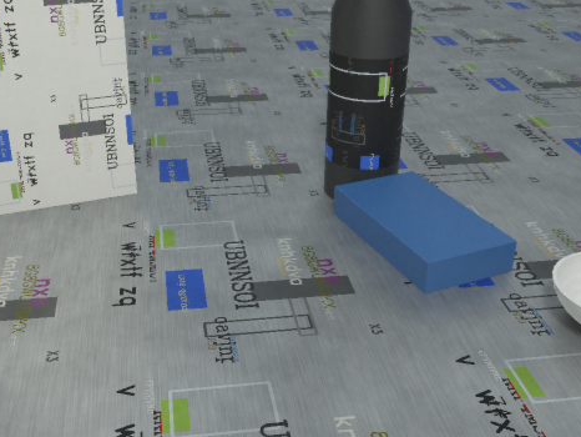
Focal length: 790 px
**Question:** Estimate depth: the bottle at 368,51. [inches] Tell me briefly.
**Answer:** 28.3 inches, roughly.

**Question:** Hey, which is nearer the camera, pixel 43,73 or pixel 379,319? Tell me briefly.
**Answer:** Pixel 379,319.

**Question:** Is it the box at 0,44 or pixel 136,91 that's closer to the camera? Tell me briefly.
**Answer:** It's the box at 0,44.

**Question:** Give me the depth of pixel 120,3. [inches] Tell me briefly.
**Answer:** Roughly 28.2 inches.

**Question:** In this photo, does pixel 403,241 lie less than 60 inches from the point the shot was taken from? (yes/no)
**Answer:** yes

